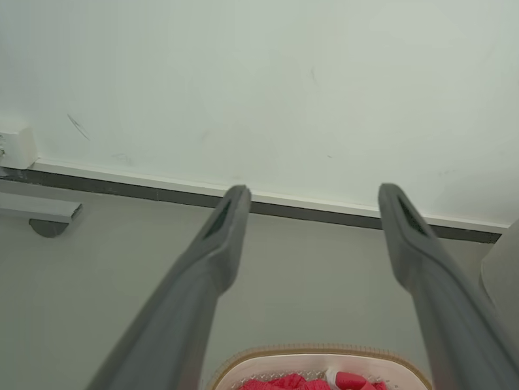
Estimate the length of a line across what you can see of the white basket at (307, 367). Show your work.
True span ≈ 25.7 cm
Edge pixels: (221, 367), (415, 367)
Apparent span = 415 - 221 = 194 px
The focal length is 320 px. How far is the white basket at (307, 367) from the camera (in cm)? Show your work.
Depth = focal length · true span / apparent span = 320 · 25.7 / 194 = 42.4 cm
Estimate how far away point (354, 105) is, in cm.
67.3
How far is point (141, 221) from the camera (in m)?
0.73
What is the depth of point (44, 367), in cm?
46.2
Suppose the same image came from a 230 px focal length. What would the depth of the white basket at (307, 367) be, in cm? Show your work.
Depth = focal length · true span / apparent span = 230 · 25.7 / 194 = 30.5 cm
